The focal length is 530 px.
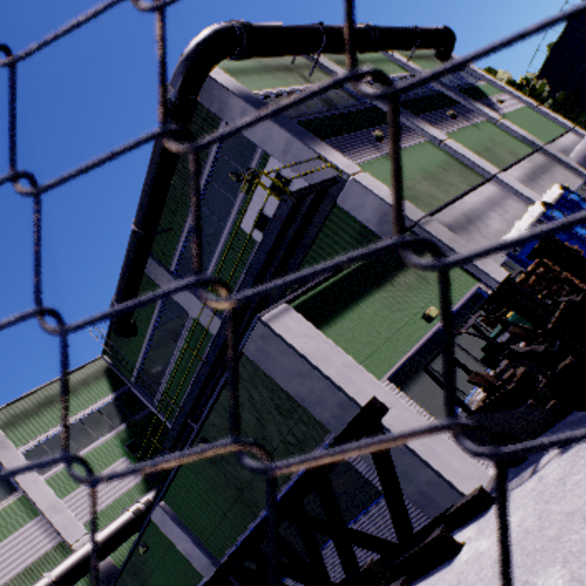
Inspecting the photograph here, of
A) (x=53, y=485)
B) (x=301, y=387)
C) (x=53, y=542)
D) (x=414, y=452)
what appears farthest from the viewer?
(x=53, y=485)

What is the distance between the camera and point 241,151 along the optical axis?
1963cm

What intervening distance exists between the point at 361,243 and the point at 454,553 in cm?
1148

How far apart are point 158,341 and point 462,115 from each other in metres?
18.5

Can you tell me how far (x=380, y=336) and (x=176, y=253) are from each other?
12.9 metres

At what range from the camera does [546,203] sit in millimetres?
17028

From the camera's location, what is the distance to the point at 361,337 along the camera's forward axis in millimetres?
11787

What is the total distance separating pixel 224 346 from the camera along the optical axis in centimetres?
1984

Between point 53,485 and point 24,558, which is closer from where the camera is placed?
point 24,558

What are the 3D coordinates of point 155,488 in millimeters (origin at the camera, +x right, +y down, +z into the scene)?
(-6256, 8866, 22520)

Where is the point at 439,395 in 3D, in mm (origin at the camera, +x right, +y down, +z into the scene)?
(2986, 2221, 11643)

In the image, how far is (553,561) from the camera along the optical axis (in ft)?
18.3

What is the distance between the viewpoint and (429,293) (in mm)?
14498

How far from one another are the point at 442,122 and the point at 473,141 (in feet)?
5.55

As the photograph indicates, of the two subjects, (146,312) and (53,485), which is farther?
(146,312)

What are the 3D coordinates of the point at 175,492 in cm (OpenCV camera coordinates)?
(-343, 577, 1448)

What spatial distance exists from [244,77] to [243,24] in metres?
2.20

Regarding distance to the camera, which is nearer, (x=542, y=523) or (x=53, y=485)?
(x=542, y=523)

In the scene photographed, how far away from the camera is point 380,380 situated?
36.0ft

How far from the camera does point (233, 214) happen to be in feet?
67.3

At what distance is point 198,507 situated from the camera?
1408 centimetres

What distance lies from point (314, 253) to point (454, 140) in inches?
395

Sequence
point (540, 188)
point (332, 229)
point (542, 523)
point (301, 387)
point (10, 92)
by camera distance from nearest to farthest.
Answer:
point (10, 92), point (542, 523), point (301, 387), point (332, 229), point (540, 188)
